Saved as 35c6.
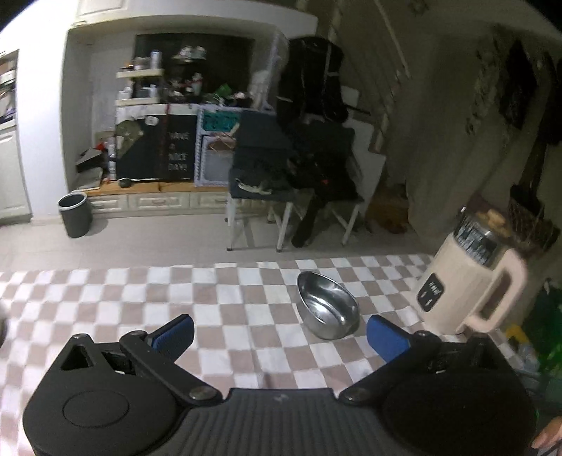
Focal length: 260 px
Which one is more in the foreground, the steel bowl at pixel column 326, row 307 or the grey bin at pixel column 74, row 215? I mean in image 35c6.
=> the steel bowl
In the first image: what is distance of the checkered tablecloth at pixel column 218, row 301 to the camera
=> approximately 39 cm
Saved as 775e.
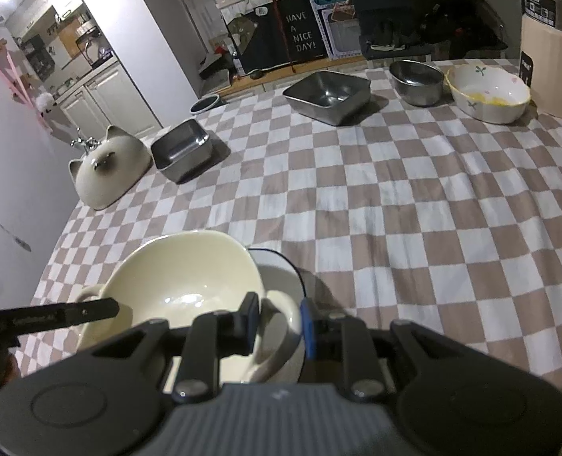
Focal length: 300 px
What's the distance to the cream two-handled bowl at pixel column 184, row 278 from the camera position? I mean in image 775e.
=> approximately 24 cm
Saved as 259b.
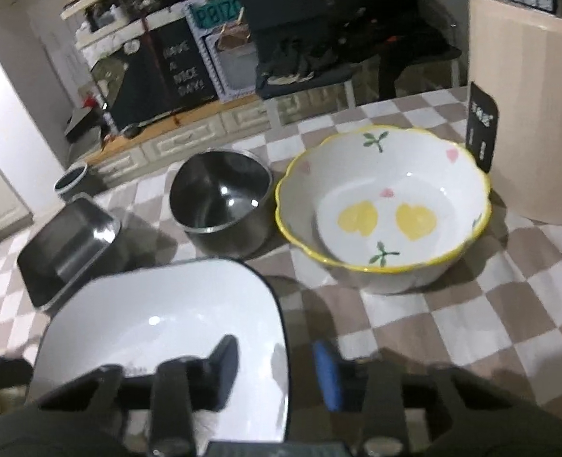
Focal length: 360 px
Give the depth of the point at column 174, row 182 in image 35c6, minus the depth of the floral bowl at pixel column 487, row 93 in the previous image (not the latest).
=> 143 cm
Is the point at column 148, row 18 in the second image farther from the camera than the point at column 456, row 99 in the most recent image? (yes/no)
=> yes
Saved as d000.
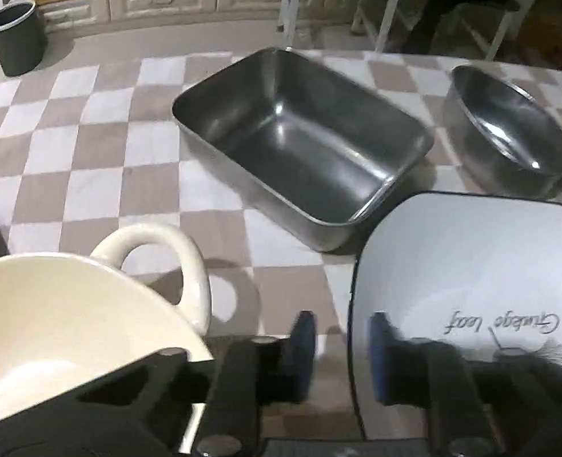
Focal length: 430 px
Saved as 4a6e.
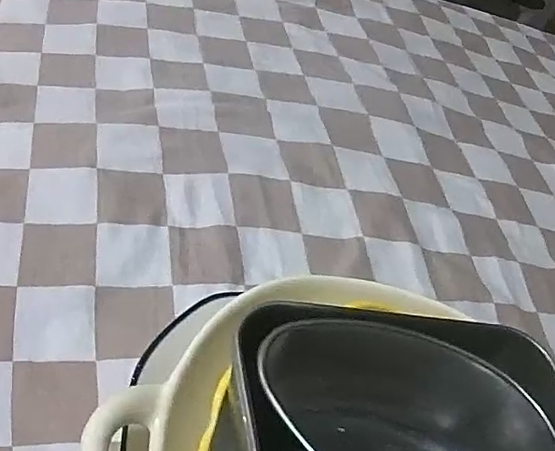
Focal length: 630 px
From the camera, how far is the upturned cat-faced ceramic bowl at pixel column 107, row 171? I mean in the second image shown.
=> approximately 50 cm
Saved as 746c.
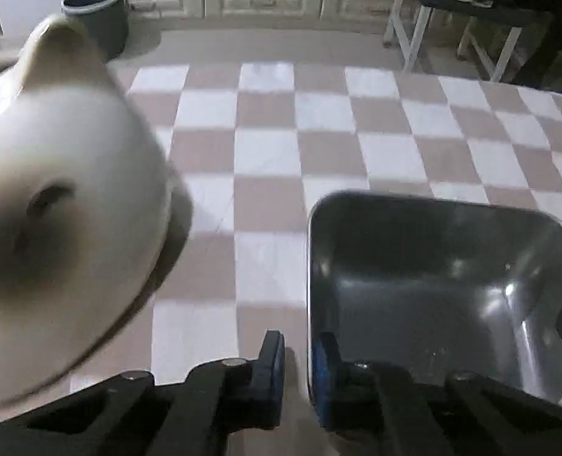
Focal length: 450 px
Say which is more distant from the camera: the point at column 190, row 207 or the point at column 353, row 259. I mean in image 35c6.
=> the point at column 190, row 207
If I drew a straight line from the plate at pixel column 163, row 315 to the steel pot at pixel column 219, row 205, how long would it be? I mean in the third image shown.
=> approximately 13 cm
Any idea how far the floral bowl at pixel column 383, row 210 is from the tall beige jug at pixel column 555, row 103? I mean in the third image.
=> approximately 17 cm
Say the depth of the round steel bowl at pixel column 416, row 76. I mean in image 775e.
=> approximately 43 cm
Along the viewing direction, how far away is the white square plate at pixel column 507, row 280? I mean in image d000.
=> approximately 22 cm
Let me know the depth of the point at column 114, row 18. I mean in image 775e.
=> approximately 149 cm
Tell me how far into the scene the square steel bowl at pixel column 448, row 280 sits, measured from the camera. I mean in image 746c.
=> approximately 21 cm
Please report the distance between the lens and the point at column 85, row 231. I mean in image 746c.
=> approximately 15 cm
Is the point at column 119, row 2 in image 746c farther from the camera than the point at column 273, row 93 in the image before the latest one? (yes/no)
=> yes
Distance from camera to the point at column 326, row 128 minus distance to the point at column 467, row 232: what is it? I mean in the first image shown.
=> approximately 139 cm
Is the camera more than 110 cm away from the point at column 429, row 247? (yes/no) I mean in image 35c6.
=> yes
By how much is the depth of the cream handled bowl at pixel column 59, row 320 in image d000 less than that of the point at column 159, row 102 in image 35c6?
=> 124 cm
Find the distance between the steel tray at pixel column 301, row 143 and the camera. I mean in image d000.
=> approximately 28 cm
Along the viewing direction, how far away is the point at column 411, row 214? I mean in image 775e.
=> approximately 30 cm
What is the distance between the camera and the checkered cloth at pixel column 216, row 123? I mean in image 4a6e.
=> approximately 40 cm
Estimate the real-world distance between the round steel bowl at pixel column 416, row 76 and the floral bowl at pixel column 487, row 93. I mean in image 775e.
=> approximately 13 cm
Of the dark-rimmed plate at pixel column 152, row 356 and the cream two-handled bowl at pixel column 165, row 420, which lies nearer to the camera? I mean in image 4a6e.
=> the cream two-handled bowl
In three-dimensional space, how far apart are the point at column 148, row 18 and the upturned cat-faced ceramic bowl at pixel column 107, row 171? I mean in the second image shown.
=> approximately 182 cm
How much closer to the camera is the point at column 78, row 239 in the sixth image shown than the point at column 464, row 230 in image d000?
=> 7 cm
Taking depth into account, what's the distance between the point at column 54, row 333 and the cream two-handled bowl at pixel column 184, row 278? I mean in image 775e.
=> approximately 35 cm
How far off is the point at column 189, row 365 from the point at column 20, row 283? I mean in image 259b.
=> approximately 39 cm
